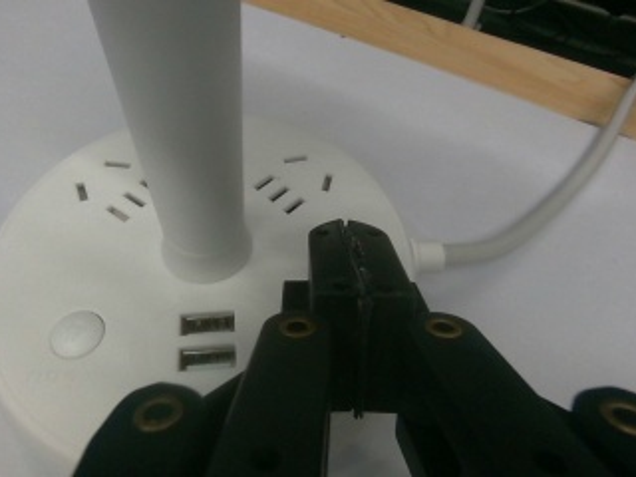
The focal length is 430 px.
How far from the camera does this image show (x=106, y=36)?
2.48 inches

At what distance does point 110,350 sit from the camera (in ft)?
0.32

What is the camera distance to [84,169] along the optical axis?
0.418ft

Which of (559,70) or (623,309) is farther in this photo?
(559,70)

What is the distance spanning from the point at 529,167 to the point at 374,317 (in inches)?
6.17

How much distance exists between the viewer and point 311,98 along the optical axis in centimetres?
20.7

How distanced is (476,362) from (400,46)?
0.27 meters

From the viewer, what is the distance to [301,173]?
136 mm

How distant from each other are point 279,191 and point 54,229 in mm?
63

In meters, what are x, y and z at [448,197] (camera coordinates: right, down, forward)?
(0.053, -0.017, 0.179)

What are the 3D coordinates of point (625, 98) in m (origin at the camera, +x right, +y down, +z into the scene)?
(0.159, -0.073, 0.229)

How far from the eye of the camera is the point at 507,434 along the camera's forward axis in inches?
1.94

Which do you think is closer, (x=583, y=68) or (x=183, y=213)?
(x=183, y=213)

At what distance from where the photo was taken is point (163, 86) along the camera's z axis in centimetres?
6.8

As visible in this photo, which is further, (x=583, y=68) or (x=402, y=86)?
(x=583, y=68)

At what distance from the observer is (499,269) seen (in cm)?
16.1

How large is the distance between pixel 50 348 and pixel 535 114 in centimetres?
22.9

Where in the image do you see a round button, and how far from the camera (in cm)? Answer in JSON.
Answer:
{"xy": [78, 330], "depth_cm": 9.9}
